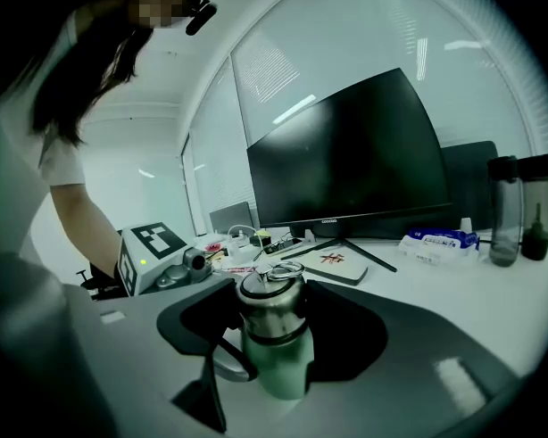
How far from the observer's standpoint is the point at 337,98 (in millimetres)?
268

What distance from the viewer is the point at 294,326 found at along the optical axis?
0.256ft

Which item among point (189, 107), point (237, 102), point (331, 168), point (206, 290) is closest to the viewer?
point (206, 290)

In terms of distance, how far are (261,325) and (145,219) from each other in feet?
9.033

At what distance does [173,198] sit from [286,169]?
2.519 metres

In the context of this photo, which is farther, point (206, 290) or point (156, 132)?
point (156, 132)

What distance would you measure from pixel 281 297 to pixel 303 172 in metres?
0.382

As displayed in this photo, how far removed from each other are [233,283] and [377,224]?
0.444 meters

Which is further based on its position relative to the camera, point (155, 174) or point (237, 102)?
point (155, 174)

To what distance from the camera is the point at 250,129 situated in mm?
726

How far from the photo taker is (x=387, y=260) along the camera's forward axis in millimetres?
263

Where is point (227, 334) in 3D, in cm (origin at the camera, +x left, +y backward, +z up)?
(7.6, -17.6, -19.2)

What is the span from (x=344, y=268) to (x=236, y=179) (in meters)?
0.873

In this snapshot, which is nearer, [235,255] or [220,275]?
[220,275]

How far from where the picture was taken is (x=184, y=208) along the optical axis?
7.319 ft

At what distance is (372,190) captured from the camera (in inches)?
10.87

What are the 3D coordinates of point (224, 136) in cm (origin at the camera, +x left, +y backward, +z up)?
(39.6, -93.4, 66.5)

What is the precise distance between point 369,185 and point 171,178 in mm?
2854

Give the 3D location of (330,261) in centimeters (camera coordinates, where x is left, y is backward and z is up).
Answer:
(-13.0, -29.0, -9.9)

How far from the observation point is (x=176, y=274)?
0.117 meters

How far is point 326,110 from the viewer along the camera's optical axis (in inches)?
11.76

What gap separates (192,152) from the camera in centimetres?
159.8

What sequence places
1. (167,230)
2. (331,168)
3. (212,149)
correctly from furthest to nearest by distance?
(212,149) → (331,168) → (167,230)
